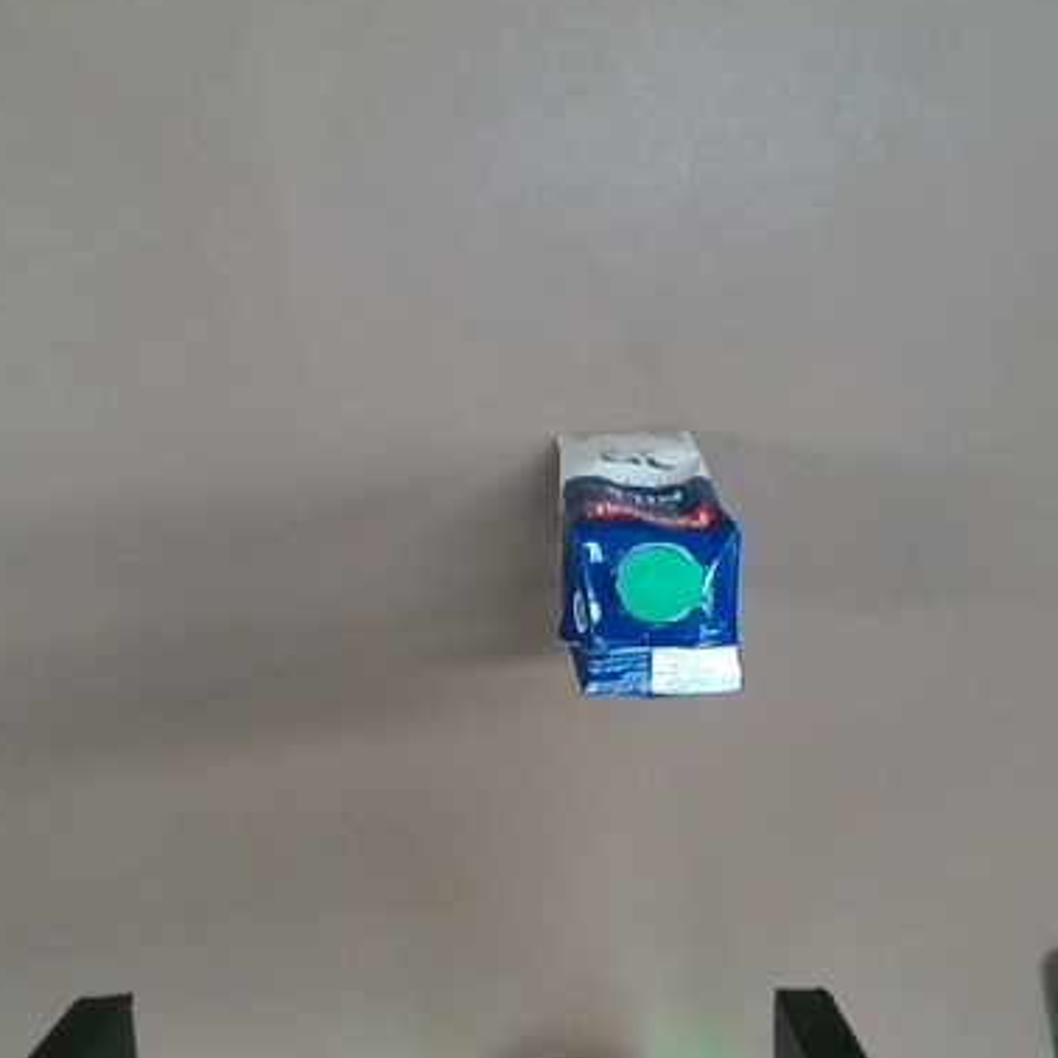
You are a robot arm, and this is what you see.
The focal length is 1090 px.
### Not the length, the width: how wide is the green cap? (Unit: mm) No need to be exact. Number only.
35

